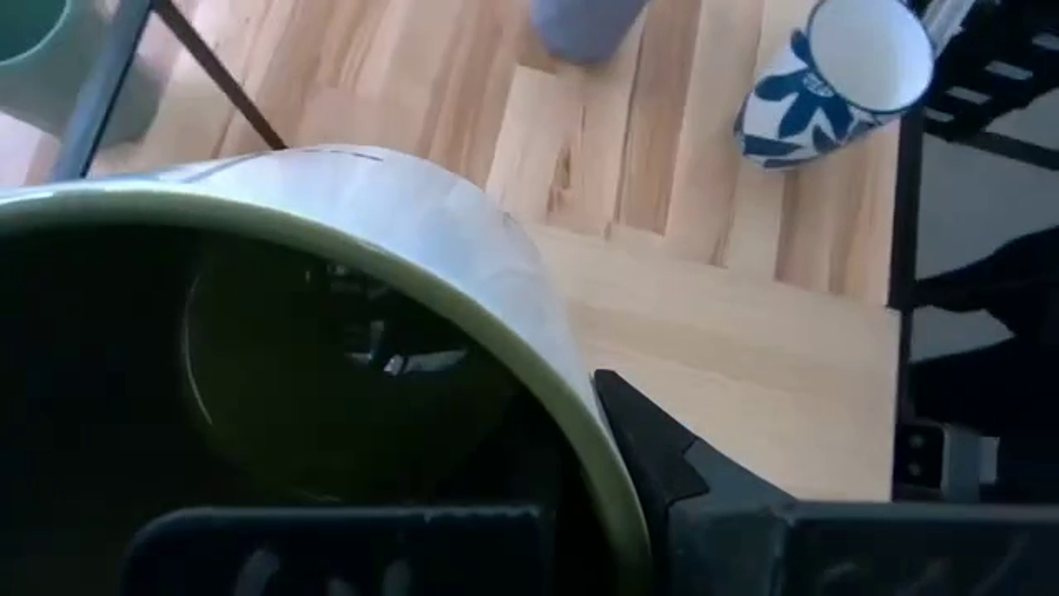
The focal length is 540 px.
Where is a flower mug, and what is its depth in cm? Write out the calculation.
Location: (848, 75)
Edges: (785, 46), (878, 126)
Size in the image = sqrt((878 - 785)^2 + (126 - 46)^2) = 123 px
True size: about 7.3 cm
Distance from the camera = focal length * true size / size in the image = 540 * 7.3 / 123 = 32.0 cm
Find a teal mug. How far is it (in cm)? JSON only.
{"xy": [42, 60], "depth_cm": 25.8}
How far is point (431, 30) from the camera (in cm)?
39.1
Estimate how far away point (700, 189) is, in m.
0.40
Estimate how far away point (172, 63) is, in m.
0.36
